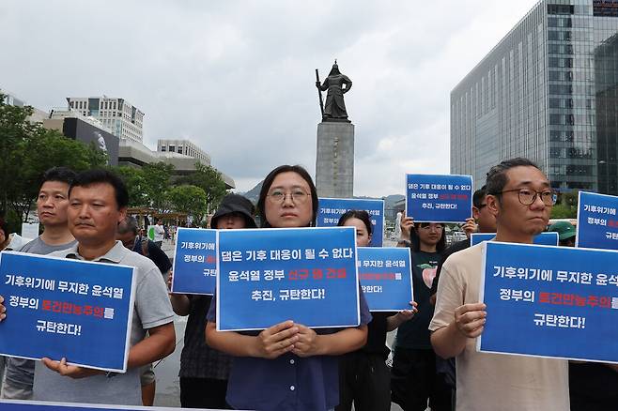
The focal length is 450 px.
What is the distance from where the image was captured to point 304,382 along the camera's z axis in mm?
1889

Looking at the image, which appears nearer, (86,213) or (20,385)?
(86,213)

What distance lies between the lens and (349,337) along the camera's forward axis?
192 centimetres

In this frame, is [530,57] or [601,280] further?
[530,57]

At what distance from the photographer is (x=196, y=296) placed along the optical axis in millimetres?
3172

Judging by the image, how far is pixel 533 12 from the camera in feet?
233

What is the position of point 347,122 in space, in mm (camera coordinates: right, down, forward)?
(1232, -2693, 14578)

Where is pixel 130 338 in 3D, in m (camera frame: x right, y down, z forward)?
(-0.75, 0.56, 1.89)

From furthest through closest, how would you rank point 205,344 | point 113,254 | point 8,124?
1. point 8,124
2. point 205,344
3. point 113,254

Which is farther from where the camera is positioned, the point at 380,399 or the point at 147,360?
the point at 380,399

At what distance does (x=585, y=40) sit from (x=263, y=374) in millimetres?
81255

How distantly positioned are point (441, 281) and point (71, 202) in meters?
1.75

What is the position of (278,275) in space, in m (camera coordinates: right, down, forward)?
(-0.13, 0.29, 1.90)

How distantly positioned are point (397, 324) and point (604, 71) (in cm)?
7868

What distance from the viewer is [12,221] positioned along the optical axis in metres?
23.8

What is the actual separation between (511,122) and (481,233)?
3296 inches

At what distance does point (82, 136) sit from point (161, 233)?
122ft

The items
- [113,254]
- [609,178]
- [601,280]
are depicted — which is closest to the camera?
[601,280]

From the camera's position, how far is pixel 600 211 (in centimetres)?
321

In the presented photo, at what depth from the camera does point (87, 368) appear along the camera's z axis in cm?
187

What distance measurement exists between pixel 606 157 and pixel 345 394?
7694cm

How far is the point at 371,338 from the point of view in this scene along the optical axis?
9.96 ft

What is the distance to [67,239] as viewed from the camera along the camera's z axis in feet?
10.1
